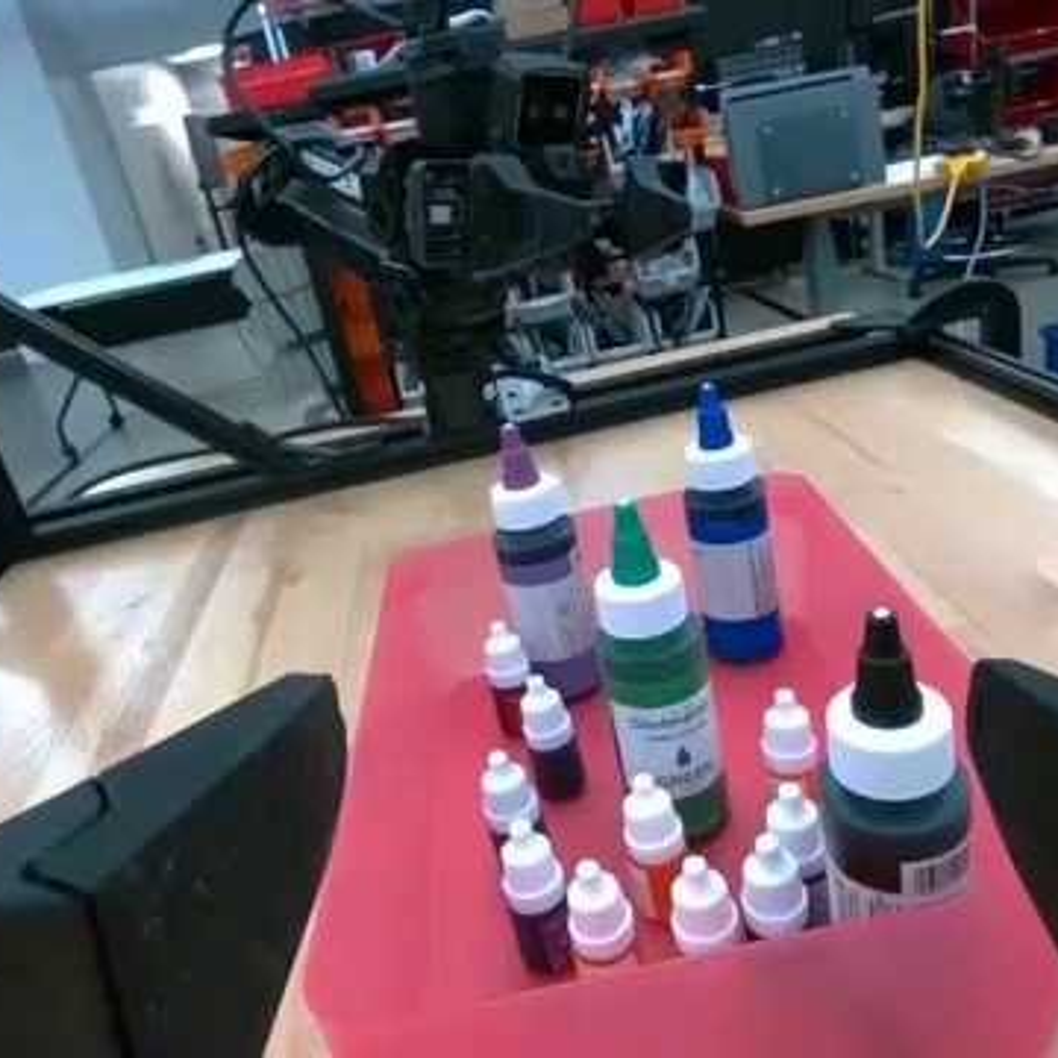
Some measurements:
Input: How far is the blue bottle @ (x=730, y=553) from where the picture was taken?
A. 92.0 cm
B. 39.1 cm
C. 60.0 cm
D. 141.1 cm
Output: B.
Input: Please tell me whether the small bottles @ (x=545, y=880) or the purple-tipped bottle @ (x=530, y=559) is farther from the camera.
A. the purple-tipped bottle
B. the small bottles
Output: A.
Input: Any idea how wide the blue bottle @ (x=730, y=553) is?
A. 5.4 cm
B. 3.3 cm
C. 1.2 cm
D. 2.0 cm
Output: B.
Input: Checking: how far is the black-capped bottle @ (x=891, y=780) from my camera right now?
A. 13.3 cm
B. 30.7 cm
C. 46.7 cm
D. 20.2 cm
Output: D.
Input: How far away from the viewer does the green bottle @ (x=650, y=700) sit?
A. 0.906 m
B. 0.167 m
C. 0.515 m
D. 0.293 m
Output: D.
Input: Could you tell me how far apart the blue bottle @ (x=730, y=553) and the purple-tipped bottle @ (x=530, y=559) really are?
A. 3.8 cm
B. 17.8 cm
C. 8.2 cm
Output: C.
